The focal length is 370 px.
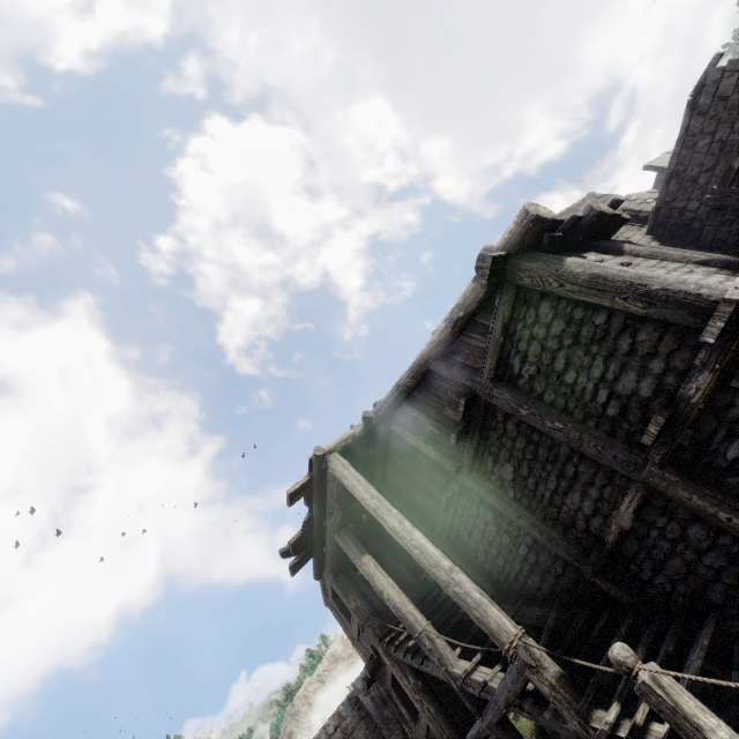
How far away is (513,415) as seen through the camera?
22.7ft

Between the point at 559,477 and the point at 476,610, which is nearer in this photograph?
the point at 476,610

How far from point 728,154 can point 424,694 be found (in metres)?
19.7

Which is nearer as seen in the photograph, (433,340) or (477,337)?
(477,337)

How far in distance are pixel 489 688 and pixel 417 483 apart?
175 inches

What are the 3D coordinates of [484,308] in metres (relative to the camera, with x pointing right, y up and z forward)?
(2.16, 1.14, 6.94)

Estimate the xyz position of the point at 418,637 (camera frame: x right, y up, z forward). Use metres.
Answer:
(1.02, -5.60, 7.71)

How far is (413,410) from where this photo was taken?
9273 millimetres

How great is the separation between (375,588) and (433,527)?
224 cm

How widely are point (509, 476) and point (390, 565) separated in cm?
603

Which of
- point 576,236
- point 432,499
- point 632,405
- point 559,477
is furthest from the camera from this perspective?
point 432,499

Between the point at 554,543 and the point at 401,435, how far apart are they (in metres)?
4.18

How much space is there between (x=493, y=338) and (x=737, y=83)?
1446 centimetres

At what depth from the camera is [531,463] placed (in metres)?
7.05

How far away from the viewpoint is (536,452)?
6883mm

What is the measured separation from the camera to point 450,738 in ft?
26.3

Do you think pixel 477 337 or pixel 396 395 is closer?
pixel 477 337

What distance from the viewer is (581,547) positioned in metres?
6.68

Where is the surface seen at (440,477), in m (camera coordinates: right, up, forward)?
(1.78, -2.70, 9.24)

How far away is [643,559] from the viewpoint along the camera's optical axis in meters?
5.84

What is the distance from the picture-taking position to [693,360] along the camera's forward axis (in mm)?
4656

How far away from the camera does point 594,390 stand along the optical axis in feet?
18.7

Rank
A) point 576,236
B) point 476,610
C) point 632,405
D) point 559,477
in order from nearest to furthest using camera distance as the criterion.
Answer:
1. point 632,405
2. point 476,610
3. point 559,477
4. point 576,236
